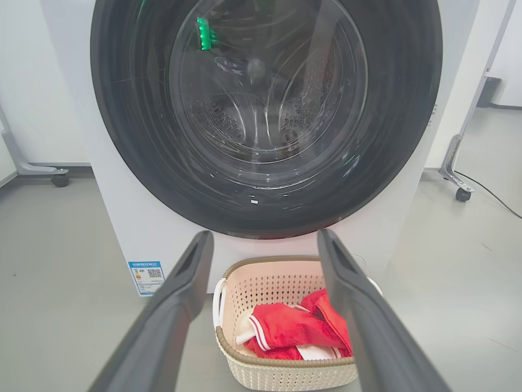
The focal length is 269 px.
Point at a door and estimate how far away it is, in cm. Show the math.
Position in the image: (130, 135)
Edges: (103, 119), (428, 119)
Size in pixels = 428 − 103 = 325 px
Physical size ≈ 43.8 cm
Depth = focal length × physical size / size in pixels = 269 × 43.8 / 325 = 36.3 cm
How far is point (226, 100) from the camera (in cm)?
41.7
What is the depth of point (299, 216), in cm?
43.9
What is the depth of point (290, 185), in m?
0.446
